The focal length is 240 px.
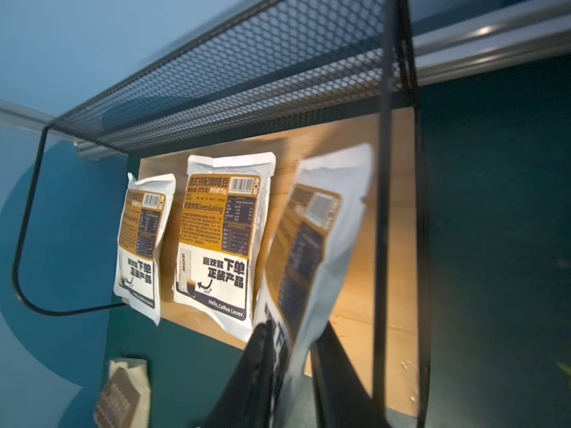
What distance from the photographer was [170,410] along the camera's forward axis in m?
0.457

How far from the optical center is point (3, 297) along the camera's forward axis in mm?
494

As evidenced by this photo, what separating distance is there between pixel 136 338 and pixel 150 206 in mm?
476

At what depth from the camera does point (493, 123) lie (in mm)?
241

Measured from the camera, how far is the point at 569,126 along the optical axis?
21.4 cm

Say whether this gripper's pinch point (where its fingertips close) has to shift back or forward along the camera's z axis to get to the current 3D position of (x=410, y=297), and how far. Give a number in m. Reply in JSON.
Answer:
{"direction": "forward", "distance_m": 0.033}

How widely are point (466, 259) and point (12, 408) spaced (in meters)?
0.856

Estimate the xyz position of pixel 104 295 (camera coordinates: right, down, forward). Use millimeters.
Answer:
(-469, 197, 631)

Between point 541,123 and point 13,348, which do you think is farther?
point 13,348

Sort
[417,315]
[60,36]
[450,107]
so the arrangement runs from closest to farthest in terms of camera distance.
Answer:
[417,315], [450,107], [60,36]

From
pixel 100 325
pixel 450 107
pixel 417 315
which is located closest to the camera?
pixel 417 315

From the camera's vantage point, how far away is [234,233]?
0.174 m

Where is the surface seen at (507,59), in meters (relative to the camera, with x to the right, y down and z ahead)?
(0.214, -0.139, 0.225)

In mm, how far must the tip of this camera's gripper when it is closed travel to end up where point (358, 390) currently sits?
39

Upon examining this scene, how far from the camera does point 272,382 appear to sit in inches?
2.96

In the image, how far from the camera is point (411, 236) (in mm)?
133

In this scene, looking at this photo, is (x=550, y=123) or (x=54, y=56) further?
(x=54, y=56)

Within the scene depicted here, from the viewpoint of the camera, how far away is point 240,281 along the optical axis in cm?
16.8

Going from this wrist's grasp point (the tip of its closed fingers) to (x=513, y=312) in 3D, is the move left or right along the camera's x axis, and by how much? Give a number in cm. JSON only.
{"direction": "right", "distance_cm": 21.0}

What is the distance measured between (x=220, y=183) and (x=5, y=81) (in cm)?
49.9

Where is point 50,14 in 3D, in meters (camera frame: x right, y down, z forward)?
(-0.259, -0.206, 0.260)

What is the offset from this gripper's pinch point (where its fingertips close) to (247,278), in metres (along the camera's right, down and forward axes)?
(-0.027, -0.007, 0.069)

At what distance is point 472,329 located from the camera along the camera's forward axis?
0.781 ft

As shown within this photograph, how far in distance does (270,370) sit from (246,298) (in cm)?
9.2

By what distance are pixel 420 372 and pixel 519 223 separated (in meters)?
0.192

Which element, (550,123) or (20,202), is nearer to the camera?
(550,123)

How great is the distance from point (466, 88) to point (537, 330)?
23.0cm
